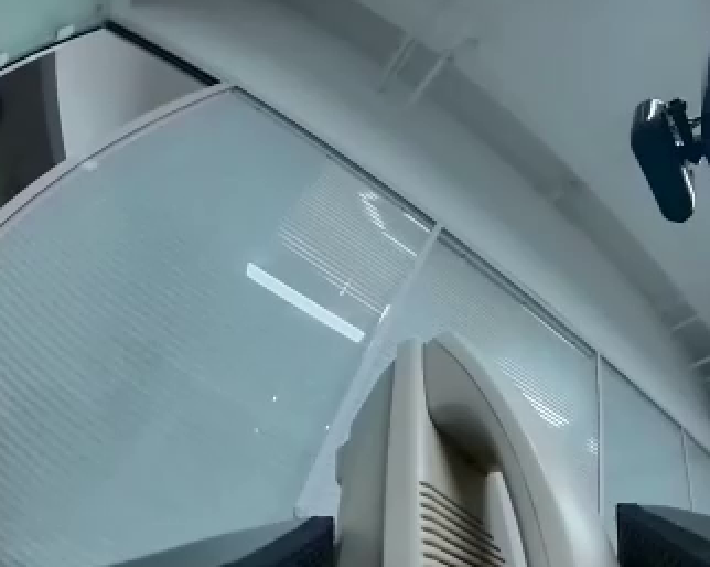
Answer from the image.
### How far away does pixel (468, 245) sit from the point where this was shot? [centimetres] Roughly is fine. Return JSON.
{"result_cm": 133}

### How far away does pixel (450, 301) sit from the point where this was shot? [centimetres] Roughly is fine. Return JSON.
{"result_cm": 114}

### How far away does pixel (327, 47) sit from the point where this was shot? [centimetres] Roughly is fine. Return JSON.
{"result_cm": 185}

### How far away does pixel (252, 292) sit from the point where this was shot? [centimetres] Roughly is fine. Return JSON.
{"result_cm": 90}

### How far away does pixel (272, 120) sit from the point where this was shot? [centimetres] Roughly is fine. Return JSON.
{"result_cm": 130}

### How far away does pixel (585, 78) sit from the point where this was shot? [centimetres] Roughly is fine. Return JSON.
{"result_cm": 138}

